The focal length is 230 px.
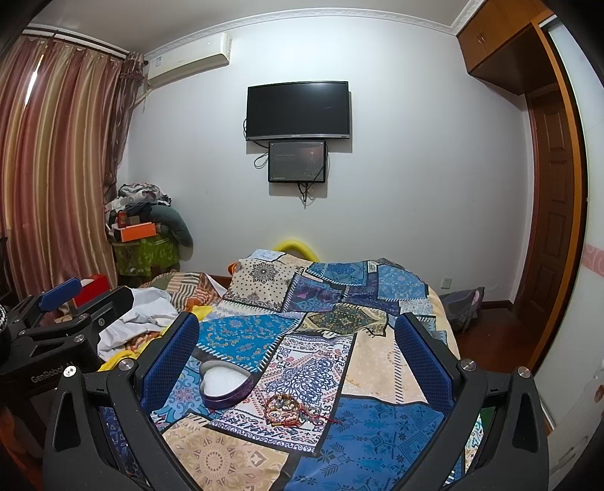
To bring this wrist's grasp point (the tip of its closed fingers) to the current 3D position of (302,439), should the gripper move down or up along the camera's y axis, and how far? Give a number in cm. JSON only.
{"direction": "down", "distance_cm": 19.4}

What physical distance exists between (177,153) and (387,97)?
1.718 meters

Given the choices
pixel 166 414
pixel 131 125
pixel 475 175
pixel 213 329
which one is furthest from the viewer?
pixel 131 125

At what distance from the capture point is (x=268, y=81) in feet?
4.674

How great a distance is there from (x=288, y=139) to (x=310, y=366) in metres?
1.450

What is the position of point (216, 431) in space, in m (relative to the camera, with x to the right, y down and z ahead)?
(-0.106, 0.245, 0.231)

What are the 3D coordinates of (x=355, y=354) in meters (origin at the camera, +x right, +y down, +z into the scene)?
(0.119, 0.202, 0.412)

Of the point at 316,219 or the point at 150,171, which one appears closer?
the point at 316,219

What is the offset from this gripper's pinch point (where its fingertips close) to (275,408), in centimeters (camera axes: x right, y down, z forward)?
(-3.0, 19.7, 15.8)

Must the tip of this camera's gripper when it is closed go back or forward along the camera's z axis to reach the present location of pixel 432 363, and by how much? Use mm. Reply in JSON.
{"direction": "back", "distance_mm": 56}

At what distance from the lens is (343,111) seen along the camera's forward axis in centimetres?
134.6

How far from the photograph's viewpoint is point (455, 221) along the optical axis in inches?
56.61

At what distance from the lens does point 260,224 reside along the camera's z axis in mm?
1722

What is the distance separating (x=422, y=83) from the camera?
121.1 cm

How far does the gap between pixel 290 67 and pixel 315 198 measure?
3.483ft

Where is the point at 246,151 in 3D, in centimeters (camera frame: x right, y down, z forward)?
(-35.2, -73.1, 159.7)

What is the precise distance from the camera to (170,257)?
1.731 meters

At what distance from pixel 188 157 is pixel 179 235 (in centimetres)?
65.0

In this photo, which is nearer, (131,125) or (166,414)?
(166,414)

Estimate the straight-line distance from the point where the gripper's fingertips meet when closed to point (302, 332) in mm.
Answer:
433

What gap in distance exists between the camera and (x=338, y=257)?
5.533 ft

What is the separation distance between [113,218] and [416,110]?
245.9cm

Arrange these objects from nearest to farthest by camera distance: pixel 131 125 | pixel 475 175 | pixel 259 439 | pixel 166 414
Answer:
pixel 259 439
pixel 166 414
pixel 475 175
pixel 131 125

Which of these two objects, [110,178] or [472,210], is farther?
[110,178]

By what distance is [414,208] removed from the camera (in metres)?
1.484

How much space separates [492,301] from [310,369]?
2141 mm

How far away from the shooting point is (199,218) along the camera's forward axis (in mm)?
1796
